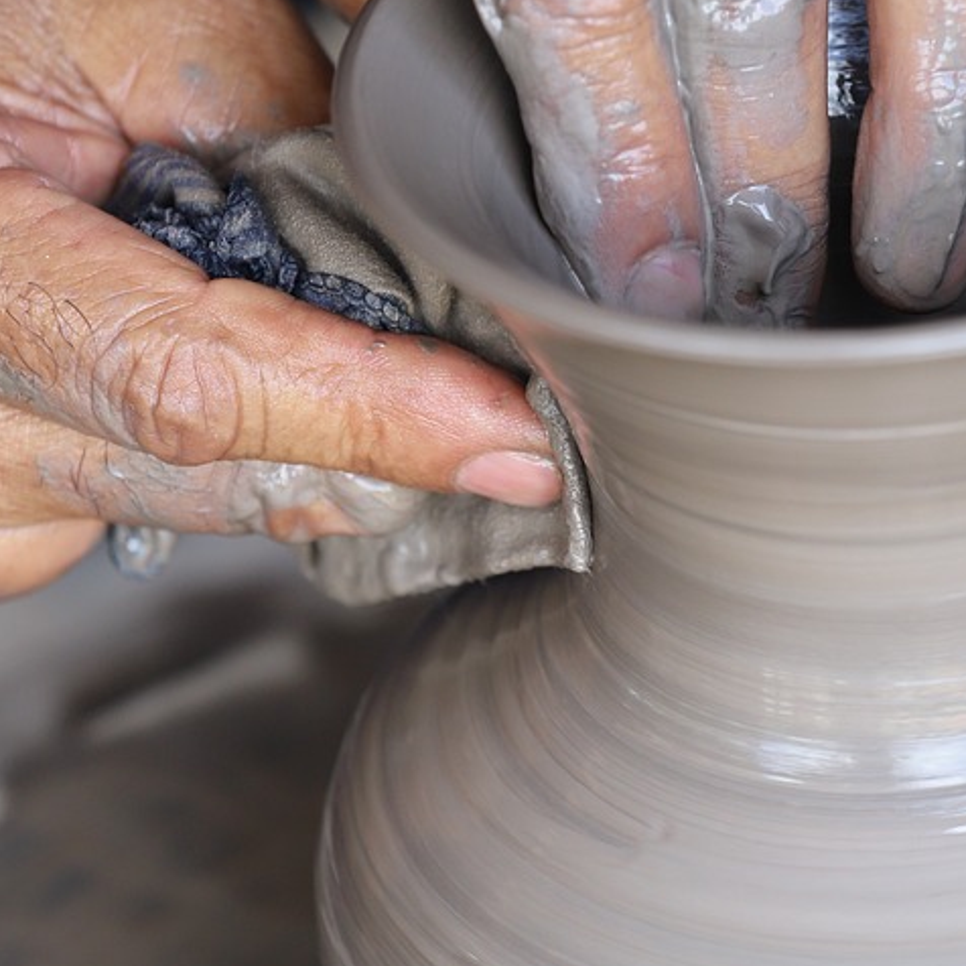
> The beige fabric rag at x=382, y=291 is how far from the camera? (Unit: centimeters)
58.7 centimeters
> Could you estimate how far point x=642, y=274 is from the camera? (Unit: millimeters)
560 millimeters
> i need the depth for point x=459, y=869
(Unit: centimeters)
55.0 centimeters
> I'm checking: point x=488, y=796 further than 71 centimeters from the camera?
nope
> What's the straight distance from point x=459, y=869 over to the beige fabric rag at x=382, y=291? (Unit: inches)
3.5 inches
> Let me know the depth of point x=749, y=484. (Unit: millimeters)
511 millimeters
